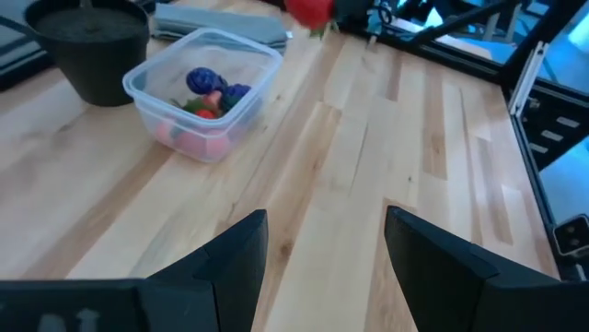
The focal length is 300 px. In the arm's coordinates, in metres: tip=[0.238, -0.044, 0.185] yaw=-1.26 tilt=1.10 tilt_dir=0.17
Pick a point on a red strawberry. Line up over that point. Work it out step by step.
Red strawberry: at (316, 18)
Spot straight below the gripper: below the image
Offset right in the image ≈ -0.005 m
Offset up in the image ≈ 0.126 m
Image right, in the arm's axes = (cos(yaw), sin(yaw)) = (cos(-1.26), sin(-1.26)) = (0.306, -0.952)
Image up, in the arm's axes = (-sin(yaw), cos(yaw)) = (0.952, 0.306)
Move = offset right × image right + offset up × image up = -0.005 × (0.306, -0.952) + 0.126 × (0.952, 0.306) = (0.118, 0.043) m
Target = tip + move = (0.238, -0.044) + (0.118, 0.043) = (0.356, -0.001) m
Length of the move = √(0.118² + 0.043²) = 0.126 m
Lined up already (within 0.02 m)? 0.126 ≥ 0.02, so no
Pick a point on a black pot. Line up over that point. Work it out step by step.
Black pot: at (95, 63)
Spot straight below the gripper: below the image
Offset right in the image ≈ -0.209 m
Offset up in the image ≈ 0.249 m
Image right, in the arm's axes = (cos(yaw), sin(yaw)) = (cos(-1.26), sin(-1.26)) = (0.306, -0.952)
Image up, in the arm's axes = (-sin(yaw), cos(yaw)) = (0.952, 0.306)
Move = offset right × image right + offset up × image up = -0.209 × (0.306, -0.952) + 0.249 × (0.952, 0.306) = (0.173, 0.275) m
Target = tip + move = (0.238, -0.044) + (0.173, 0.275) = (0.411, 0.231) m
Length of the move = √(0.173² + 0.275²) = 0.325 m
Lined up already (within 0.02 m)? 0.325 ≥ 0.02, so no
